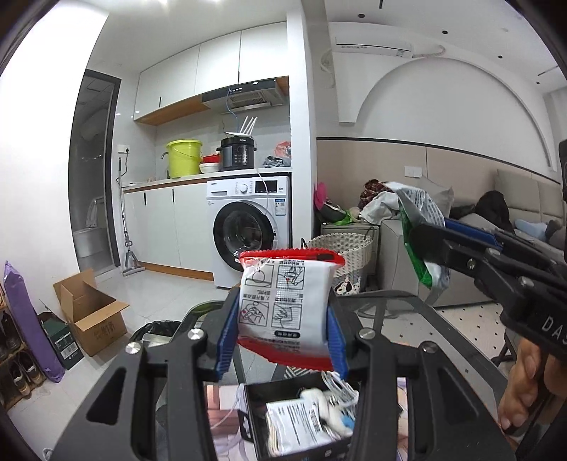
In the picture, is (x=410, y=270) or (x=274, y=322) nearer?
(x=274, y=322)

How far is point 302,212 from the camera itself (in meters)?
1.392

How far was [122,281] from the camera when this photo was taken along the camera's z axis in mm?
1583

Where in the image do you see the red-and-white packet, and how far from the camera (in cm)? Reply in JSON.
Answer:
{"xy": [285, 305], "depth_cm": 10.1}

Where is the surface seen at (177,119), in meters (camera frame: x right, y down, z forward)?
(-1.160, -1.289, 1.964)

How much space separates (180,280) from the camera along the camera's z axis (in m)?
1.728

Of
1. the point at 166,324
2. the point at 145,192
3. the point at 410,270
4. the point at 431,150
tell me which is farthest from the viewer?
the point at 145,192

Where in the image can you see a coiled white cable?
(340, 388)

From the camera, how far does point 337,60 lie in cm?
147.2

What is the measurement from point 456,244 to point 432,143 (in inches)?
81.60

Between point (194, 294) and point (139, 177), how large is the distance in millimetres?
1446

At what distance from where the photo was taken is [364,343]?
71 millimetres

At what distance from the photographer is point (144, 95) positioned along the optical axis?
162.0 cm

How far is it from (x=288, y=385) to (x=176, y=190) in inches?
67.62

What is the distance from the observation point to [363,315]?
519 millimetres

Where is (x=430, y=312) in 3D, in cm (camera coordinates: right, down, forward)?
(40.4, 20.8, 46.5)

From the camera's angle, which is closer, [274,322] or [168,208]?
[274,322]

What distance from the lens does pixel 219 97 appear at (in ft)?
4.951

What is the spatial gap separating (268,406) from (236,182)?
1.354 meters

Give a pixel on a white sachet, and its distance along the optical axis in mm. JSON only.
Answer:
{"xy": [298, 422], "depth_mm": 185}
